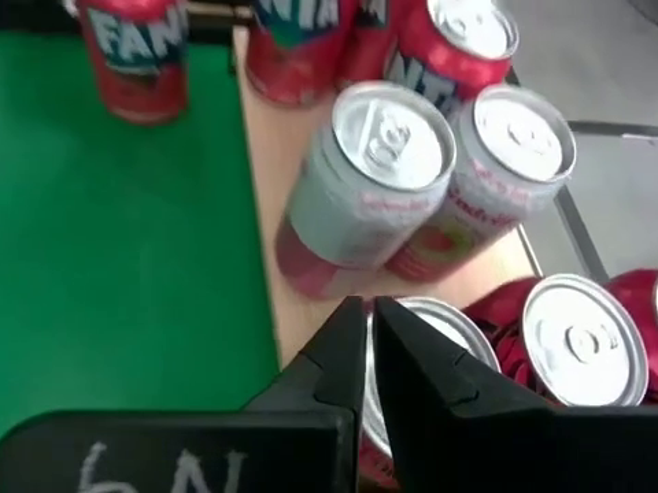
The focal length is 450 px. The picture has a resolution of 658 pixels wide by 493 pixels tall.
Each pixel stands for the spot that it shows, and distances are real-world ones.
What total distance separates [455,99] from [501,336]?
133mm

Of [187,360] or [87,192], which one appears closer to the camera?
[187,360]

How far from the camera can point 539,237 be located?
1550 mm

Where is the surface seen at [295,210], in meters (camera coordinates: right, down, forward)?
(-0.016, -0.018, 0.218)

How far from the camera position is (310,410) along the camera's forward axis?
0.058 meters

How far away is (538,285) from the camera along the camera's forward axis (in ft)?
0.549

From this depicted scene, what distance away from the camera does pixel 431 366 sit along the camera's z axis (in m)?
0.070

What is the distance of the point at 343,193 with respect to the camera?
17.8 centimetres

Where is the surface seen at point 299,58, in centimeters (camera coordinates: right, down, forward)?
(-1.9, -12.1, 28.5)

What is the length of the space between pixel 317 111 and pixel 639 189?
1949 millimetres

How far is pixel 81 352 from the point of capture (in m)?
0.266

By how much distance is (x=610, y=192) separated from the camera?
1.743 m

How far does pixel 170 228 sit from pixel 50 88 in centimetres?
14.7

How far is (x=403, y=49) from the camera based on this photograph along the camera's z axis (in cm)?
23.8

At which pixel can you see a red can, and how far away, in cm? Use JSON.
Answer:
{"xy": [140, 55], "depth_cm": 28.0}

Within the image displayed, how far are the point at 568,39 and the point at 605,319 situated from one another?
2.473 m

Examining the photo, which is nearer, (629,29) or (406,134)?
(406,134)

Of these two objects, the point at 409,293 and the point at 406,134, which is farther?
the point at 409,293
